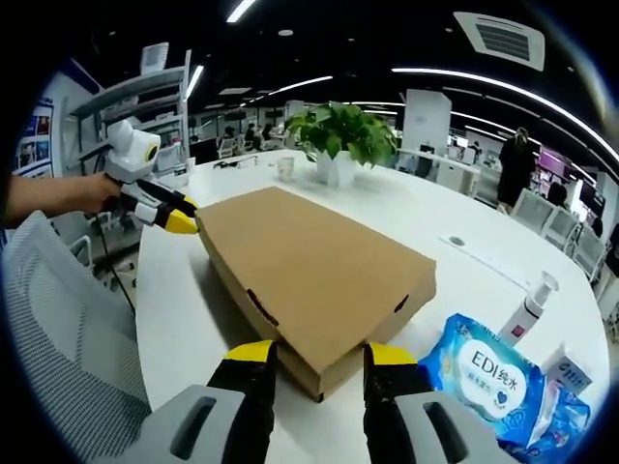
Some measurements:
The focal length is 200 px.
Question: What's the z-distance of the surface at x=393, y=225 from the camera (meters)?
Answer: 0.444 meters

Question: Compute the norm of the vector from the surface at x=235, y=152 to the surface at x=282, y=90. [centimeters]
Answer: 243.0 centimeters

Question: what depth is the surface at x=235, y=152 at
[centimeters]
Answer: 504.8 centimeters

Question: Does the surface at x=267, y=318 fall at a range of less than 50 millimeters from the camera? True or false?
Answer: false

